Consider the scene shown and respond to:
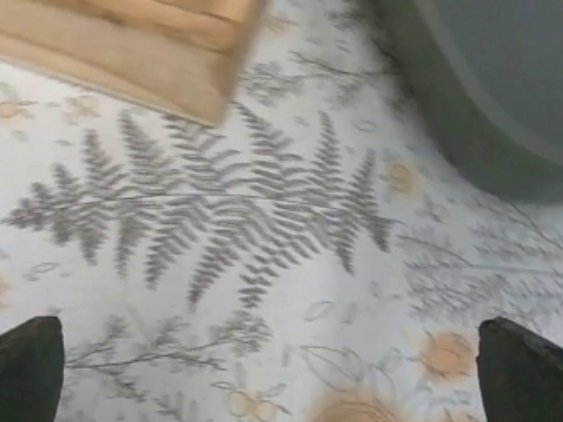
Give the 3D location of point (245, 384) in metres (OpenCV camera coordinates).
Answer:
(-0.014, 0.066, 0.274)

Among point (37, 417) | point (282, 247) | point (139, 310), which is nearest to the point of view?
point (37, 417)

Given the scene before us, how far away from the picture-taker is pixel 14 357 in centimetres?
12.0

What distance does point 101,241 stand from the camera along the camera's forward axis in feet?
0.951

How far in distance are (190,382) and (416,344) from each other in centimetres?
9.2

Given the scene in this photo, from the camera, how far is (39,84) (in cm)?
31.8

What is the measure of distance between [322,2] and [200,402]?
20.4 cm

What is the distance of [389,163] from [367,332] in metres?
0.080

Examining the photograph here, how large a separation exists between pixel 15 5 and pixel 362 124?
154 mm

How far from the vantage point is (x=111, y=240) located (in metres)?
0.291

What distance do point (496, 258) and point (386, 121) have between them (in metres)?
0.080

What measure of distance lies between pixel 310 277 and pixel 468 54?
0.471 feet

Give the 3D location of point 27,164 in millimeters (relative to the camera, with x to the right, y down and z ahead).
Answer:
(-105, -19, 300)

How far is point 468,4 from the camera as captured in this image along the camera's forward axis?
1.221 ft

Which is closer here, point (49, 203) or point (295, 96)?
point (49, 203)

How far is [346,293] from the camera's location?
0.974 ft

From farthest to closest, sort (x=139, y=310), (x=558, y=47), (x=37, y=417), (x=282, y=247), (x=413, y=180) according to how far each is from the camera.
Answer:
(x=558, y=47), (x=413, y=180), (x=282, y=247), (x=139, y=310), (x=37, y=417)

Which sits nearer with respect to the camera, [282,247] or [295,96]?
[282,247]

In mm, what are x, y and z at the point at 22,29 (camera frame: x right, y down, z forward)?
(-105, -73, 295)

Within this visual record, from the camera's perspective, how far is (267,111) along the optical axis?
12.97 inches

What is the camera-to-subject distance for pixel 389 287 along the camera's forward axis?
0.301 metres

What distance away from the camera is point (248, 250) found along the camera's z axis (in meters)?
0.298
